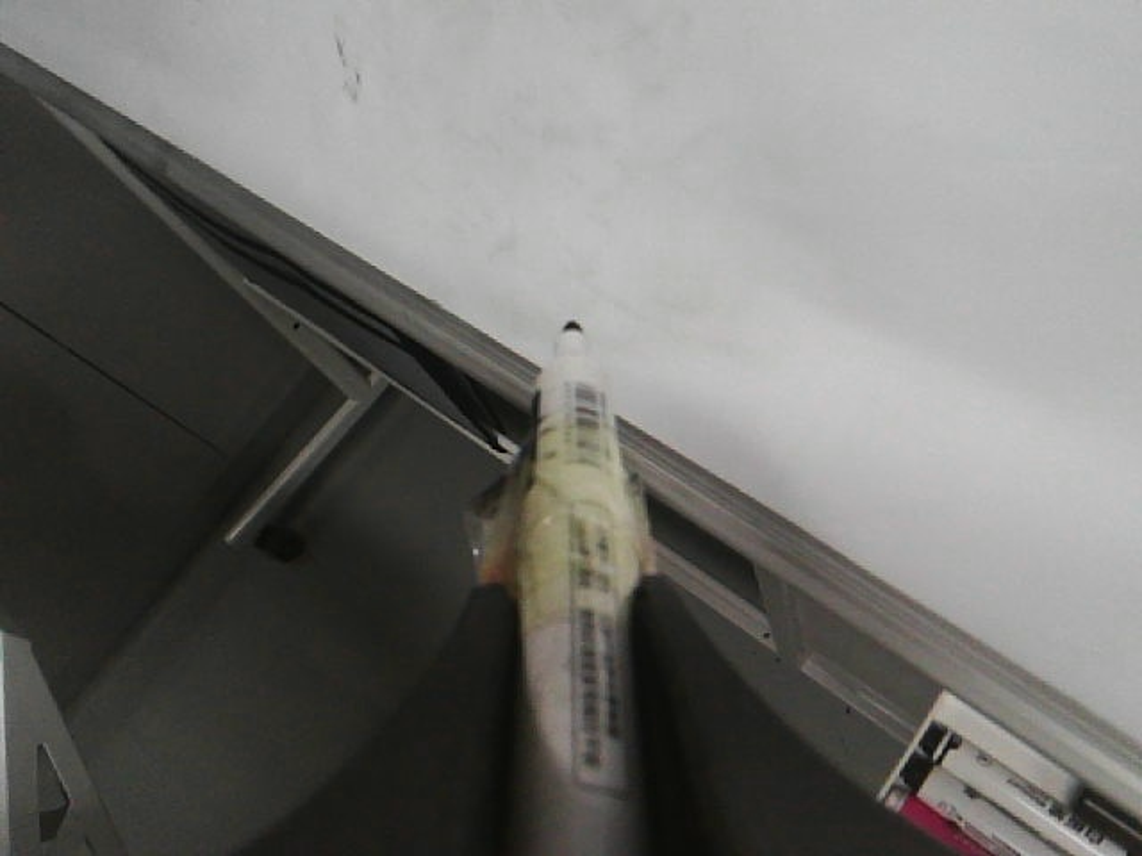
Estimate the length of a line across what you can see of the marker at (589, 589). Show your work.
True size ≈ 1.4 cm
Edge pixels: (519, 589), (631, 590)
Size in the image = √((631 − 519)² + (590 − 589)²) = 112 px
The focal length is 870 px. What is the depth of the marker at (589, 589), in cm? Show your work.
Distance from the camera = focal length × true size / size in the image = 870 × 1.4 / 112 = 10.9 cm
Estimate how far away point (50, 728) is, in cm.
50.6
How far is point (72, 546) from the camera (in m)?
1.17
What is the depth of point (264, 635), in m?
1.28
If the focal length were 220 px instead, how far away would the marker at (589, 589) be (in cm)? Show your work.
Distance from the camera = focal length × true size / size in the image = 220 × 1.4 / 112 = 2.8 cm
